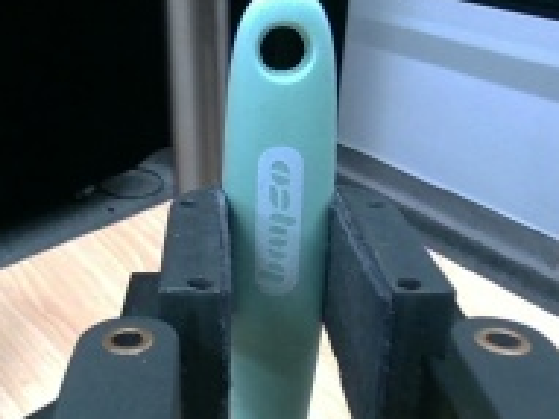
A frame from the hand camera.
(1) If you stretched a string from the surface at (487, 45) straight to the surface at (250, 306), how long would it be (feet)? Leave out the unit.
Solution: 5.4
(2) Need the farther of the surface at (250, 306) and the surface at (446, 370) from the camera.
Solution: surface at (250, 306)
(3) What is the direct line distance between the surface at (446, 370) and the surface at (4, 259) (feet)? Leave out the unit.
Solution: 5.6
